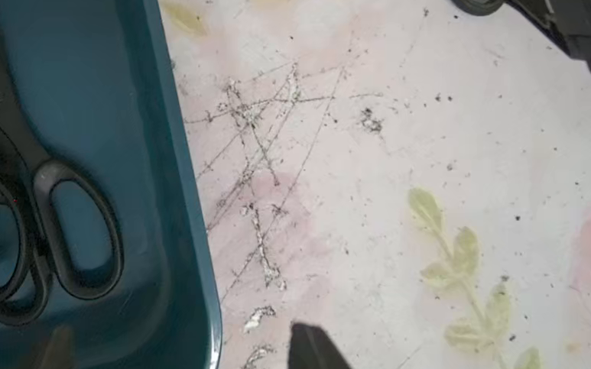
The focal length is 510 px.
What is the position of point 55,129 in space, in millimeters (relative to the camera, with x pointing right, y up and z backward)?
(-120, 25, -241)

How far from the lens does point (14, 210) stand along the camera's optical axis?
9.06 inches

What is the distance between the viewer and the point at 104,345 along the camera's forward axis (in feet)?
0.856

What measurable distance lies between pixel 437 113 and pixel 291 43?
0.084 m

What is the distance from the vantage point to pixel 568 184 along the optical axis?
314mm

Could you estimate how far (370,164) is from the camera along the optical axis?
28.5 cm

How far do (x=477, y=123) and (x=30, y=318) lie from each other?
0.803 ft

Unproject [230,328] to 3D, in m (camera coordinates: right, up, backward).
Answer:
(-0.036, -0.066, -0.279)

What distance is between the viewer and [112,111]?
0.246 metres

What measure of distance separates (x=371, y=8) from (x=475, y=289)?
14.7 centimetres

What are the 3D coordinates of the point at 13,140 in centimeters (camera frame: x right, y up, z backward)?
(-13.6, 1.8, -22.9)

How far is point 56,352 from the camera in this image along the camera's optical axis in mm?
88

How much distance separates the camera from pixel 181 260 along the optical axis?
0.256 m

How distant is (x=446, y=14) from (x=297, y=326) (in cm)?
22.5

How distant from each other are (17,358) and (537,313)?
0.267 m

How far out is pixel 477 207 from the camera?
30.3cm

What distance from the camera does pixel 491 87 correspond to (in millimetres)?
296
